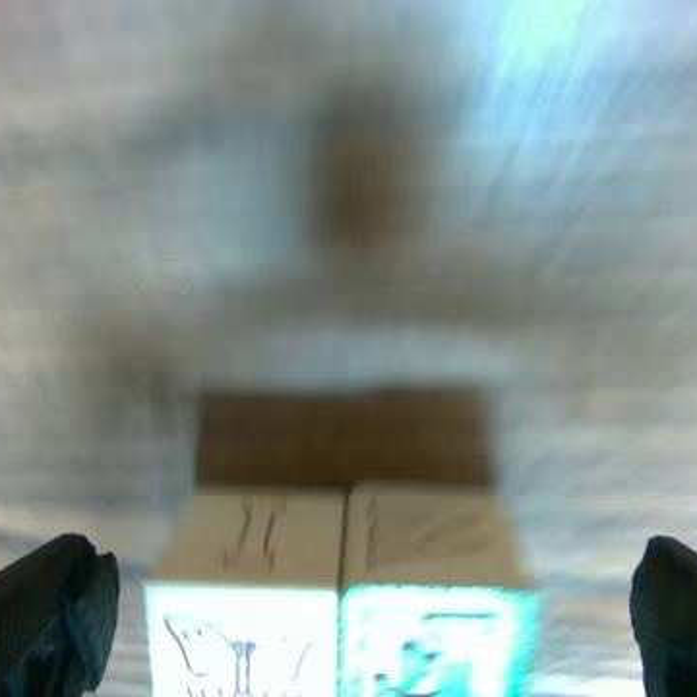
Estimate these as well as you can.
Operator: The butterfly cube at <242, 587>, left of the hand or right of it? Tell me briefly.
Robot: Left, I think.
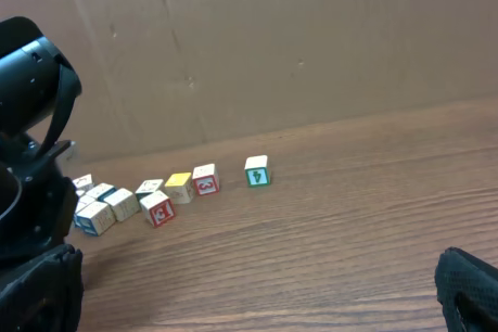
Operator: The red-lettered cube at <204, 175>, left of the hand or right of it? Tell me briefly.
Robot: Left, I think.
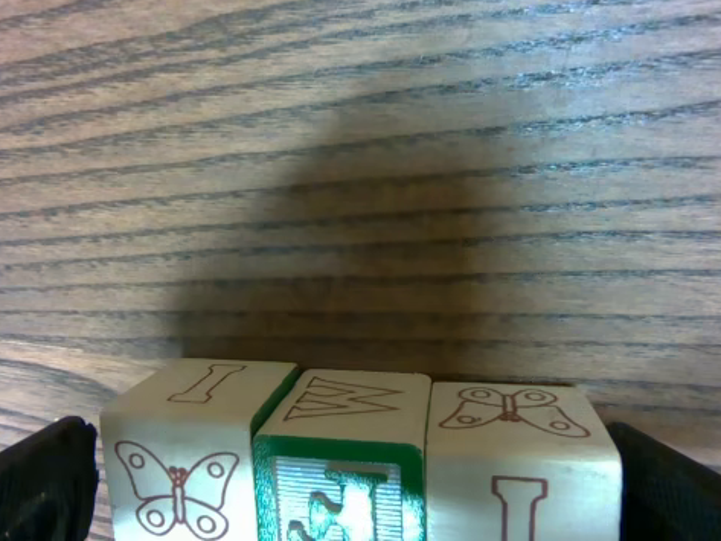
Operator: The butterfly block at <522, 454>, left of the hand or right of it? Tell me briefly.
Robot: Right, I think.
